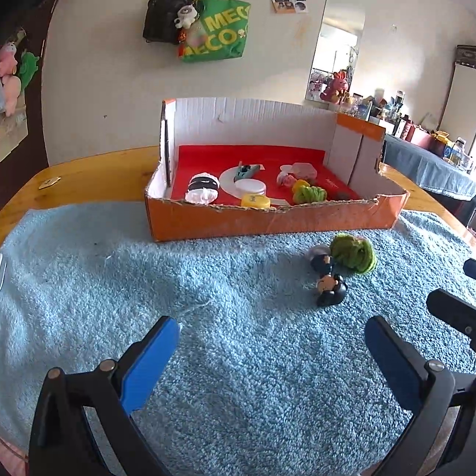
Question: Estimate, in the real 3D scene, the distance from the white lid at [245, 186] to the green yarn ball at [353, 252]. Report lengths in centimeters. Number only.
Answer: 14.9

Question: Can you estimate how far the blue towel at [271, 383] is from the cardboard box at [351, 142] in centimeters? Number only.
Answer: 35.1

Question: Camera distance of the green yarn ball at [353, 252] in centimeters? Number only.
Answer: 17.8

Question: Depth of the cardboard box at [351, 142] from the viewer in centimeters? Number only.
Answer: 31.9

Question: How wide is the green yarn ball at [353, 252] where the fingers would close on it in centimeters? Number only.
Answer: 2.9

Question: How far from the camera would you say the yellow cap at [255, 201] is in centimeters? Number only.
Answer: 22.1

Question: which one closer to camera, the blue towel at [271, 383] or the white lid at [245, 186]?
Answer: blue towel

